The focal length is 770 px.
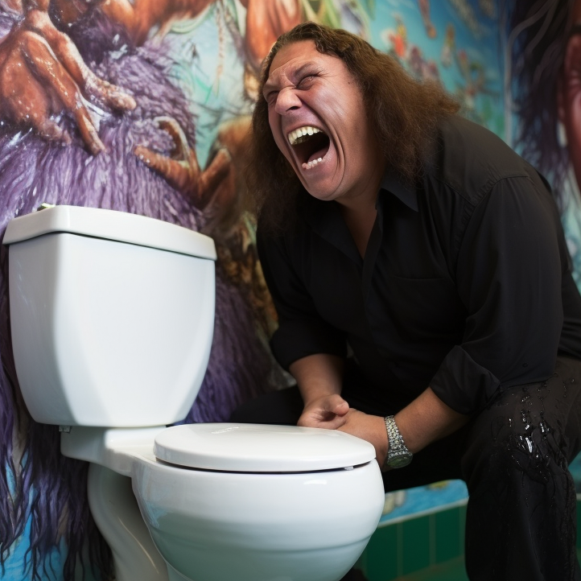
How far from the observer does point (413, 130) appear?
134 cm

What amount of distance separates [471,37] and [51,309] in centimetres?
176

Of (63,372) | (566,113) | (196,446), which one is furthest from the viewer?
(566,113)

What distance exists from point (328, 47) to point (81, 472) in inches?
35.4

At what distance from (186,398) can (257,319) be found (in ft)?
1.20

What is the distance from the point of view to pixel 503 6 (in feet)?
8.16

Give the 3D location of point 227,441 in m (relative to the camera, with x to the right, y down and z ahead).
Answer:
(-0.08, 0.20, 1.04)

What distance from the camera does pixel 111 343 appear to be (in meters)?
1.24

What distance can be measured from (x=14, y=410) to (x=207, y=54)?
0.83 m

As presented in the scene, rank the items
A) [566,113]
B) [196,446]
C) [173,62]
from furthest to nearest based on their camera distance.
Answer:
1. [566,113]
2. [173,62]
3. [196,446]

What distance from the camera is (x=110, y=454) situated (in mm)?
1226

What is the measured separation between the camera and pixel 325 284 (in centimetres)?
149

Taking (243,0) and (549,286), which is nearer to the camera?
(549,286)

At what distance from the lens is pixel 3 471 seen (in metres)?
1.28

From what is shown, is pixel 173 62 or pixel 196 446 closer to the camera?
pixel 196 446

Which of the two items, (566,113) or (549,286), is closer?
(549,286)

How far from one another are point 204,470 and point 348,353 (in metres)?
0.81

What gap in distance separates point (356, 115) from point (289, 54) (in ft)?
0.60

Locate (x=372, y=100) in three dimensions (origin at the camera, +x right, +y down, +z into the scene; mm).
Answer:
(151, -348, 1398)

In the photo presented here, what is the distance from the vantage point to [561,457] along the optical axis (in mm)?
1123

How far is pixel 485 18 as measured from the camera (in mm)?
2477

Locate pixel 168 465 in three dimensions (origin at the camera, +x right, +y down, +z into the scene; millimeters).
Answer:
(-164, 236, 1041)

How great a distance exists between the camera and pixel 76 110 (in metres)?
1.40
